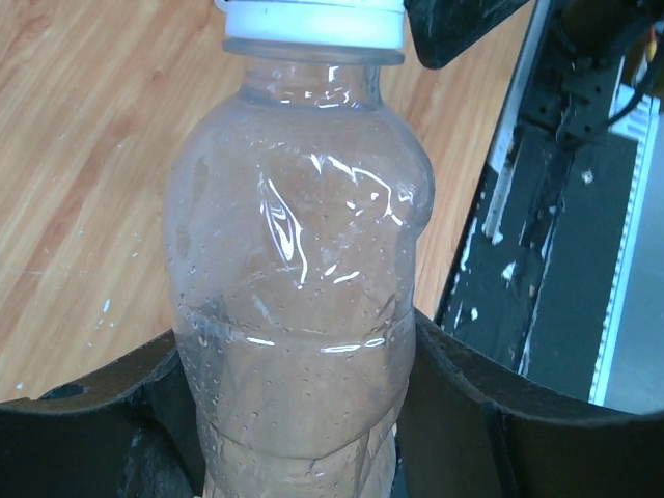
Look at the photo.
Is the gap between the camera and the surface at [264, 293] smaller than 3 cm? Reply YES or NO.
NO.
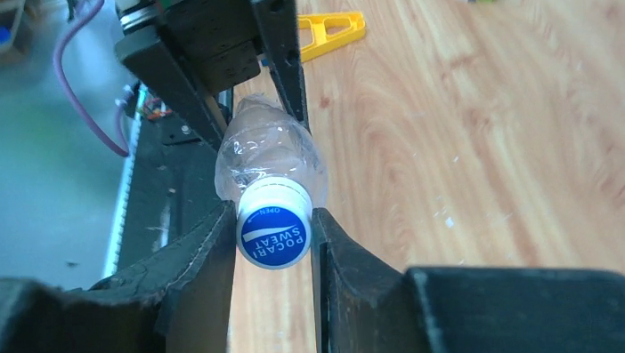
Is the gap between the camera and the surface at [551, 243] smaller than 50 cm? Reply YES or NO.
YES.
